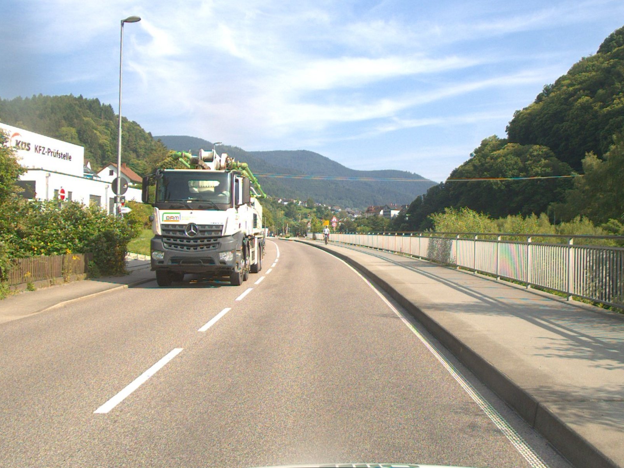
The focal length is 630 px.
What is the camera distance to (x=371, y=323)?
1074 cm

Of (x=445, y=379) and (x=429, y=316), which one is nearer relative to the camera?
(x=445, y=379)

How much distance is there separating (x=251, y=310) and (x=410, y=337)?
4273mm

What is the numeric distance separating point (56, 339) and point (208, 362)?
283 cm

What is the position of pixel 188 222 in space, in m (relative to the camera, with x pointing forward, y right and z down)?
(17.52, -3.41, -0.30)

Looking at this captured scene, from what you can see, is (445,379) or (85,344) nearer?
(445,379)

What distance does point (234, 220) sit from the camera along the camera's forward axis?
695 inches

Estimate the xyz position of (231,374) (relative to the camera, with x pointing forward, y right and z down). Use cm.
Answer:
(687, -87, 145)

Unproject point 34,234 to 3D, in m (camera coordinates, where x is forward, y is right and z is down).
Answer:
(20.01, -8.68, 0.02)

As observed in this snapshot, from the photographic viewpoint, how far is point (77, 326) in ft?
34.4

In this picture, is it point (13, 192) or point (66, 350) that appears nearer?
point (66, 350)

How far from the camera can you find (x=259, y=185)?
2439 centimetres

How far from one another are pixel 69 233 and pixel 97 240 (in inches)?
40.3

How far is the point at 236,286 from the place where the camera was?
59.6ft

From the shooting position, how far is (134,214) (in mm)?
33183

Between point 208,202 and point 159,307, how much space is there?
5.12 metres

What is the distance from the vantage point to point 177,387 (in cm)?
630

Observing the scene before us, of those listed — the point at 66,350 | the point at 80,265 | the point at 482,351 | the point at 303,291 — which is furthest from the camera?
the point at 80,265

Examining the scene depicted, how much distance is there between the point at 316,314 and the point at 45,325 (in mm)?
4647

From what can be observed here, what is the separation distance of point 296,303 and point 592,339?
712 centimetres

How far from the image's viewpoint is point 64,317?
1163 cm

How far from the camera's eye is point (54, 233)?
19.9 meters

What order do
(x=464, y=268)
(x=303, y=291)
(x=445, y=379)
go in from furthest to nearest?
(x=464, y=268) → (x=303, y=291) → (x=445, y=379)
